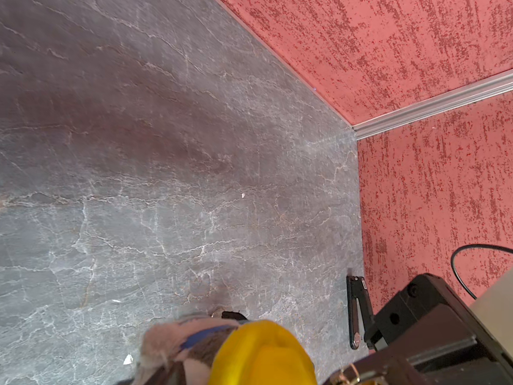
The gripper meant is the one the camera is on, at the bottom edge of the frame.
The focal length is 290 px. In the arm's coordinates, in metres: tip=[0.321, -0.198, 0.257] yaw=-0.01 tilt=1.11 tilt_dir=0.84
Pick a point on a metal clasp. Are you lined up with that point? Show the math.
Metal clasp: at (343, 383)
Going straight down, the gripper lands at: (275, 370)
Offset right in the picture ≈ 0.020 m
Offset up in the picture ≈ -0.006 m
Picture right, in the arm's axes = (cos(yaw), sin(yaw)) = (cos(-0.01), sin(-0.01)) = (1.000, -0.010)
Picture up, in the arm's axes = (-sin(yaw), cos(yaw)) = (0.010, 1.000)
Move = offset right × picture right + offset up × picture up = 0.020 × (1.000, -0.010) + (-0.006) × (0.010, 1.000) = (0.020, -0.006) m
Goal = tip + move = (0.321, -0.198) + (0.020, -0.006) = (0.341, -0.204) m
Length of the move = √(0.020² + (-0.006)²) = 0.021 m
Lined up (within 0.02 m)? 0.021 ≥ 0.02, so no
